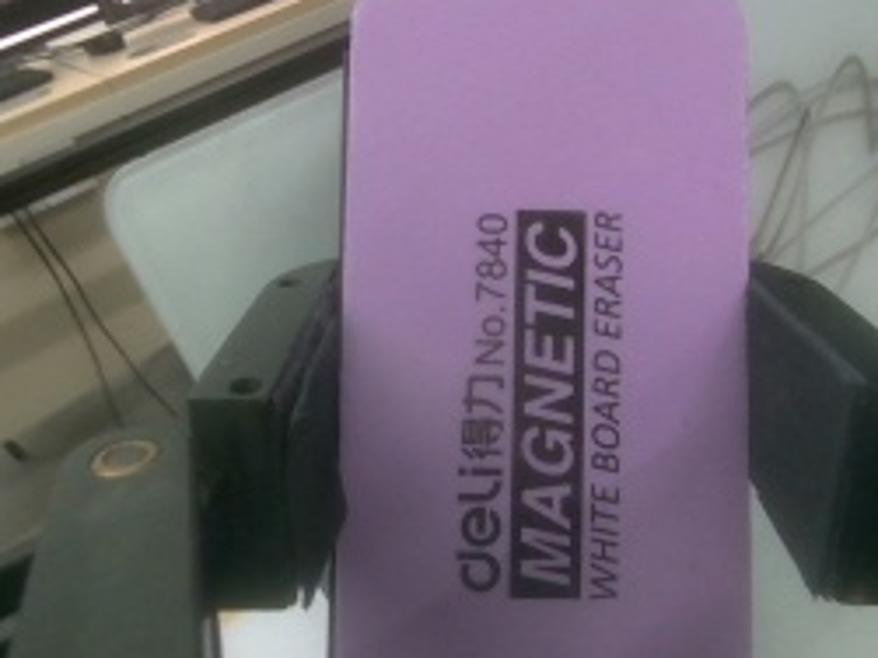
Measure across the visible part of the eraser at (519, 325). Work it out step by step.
Real span ≈ 4.3 cm
Opposite edges: (344, 325), (743, 325)
Span in pixels = 743 - 344 = 399 px
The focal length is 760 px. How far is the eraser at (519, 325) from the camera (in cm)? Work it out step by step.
Distance = focal length × real span / span in pixels = 760 × 4.3 / 399 = 8.2 cm
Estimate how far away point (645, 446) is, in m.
0.081
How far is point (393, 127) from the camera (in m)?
0.081
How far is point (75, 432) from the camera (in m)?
1.775
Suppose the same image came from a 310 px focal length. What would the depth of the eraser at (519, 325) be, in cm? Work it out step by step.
Distance = focal length × real span / span in pixels = 310 × 4.3 / 399 = 3.3 cm
